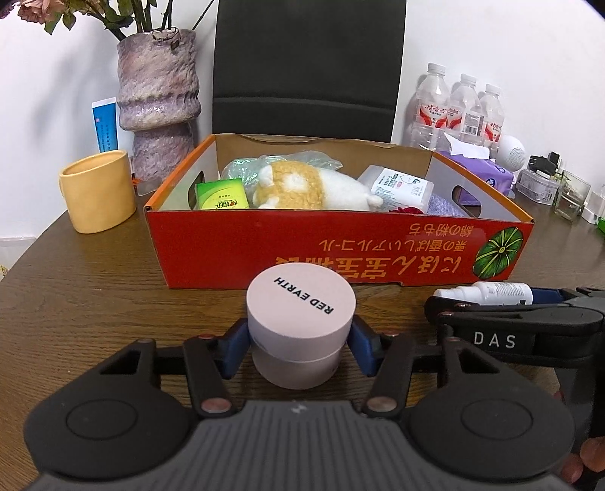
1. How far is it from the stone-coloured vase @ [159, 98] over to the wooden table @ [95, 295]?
About 0.277 meters, straight-line.
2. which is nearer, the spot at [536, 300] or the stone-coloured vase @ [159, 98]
Going with the spot at [536, 300].
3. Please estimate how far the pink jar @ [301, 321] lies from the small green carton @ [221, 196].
Approximately 0.184 meters.
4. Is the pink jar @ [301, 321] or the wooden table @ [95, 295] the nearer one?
The pink jar.
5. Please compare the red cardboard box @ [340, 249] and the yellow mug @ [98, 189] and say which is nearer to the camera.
It looks like the red cardboard box is nearer.
